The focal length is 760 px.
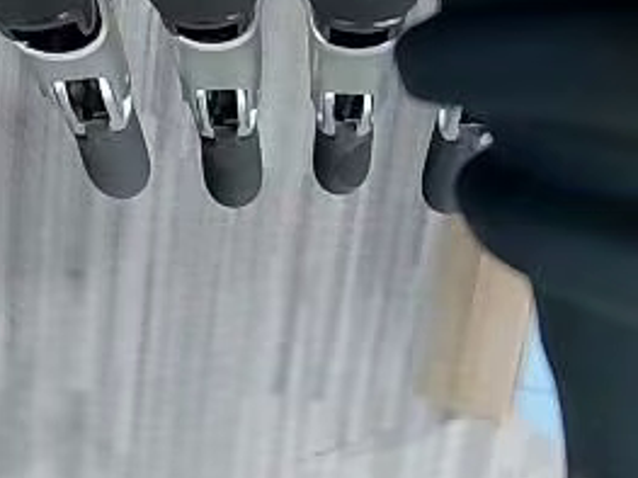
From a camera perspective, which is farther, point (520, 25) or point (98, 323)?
point (98, 323)

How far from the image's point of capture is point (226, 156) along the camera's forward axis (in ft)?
0.619

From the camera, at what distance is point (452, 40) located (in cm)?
6.8

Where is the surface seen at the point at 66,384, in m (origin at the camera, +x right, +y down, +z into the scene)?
(-0.201, 0.116, 0.585)

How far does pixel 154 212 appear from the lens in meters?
0.630

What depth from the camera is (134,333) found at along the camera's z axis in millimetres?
630

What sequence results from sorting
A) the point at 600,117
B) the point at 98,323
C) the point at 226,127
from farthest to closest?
the point at 98,323, the point at 226,127, the point at 600,117

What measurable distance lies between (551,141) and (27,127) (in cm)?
52.4

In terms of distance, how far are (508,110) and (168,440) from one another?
659mm

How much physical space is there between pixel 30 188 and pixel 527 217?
52.5cm

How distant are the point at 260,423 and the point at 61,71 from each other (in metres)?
0.672

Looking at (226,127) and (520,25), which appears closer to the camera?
(520,25)

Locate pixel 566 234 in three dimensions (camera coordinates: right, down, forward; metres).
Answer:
(0.020, 0.000, 0.065)

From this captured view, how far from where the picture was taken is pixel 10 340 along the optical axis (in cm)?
54.2

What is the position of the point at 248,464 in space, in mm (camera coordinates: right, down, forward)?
(-74, 237, 770)

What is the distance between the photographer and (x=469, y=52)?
0.217 feet

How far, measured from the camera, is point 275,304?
76.5cm

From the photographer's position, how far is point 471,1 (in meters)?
0.067

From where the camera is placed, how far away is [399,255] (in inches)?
36.28

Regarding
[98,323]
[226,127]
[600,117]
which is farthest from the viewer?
[98,323]

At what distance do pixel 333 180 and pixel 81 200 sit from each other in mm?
409
